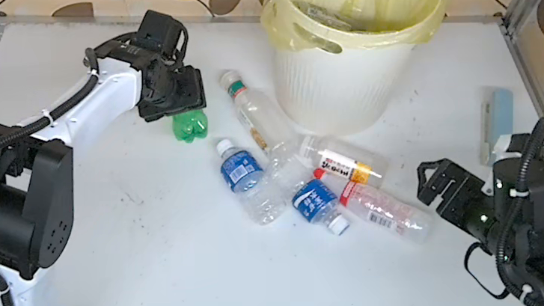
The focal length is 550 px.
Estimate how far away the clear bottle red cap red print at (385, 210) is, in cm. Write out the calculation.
Edges: (337, 190), (433, 231)
Real size ≈ 15.9 cm
Apparent size = sqrt((433 - 337)^2 + (231 - 190)^2) = 104 px
Distance = focal length * real size / apparent size = 550 * 15.9 / 104 = 84.1 cm
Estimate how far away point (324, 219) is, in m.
0.894
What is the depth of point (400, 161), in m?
0.998
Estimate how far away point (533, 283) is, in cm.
54.3
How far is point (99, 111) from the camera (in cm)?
60.8
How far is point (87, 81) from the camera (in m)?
0.617
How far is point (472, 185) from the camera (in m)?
0.687
